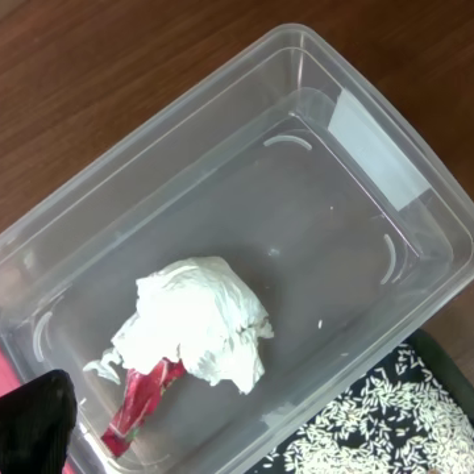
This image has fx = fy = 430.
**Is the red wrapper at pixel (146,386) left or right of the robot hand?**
left

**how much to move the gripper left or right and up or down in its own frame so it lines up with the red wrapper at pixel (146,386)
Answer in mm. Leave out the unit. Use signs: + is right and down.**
[-94, 150]

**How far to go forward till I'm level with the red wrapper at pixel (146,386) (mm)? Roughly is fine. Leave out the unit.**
156

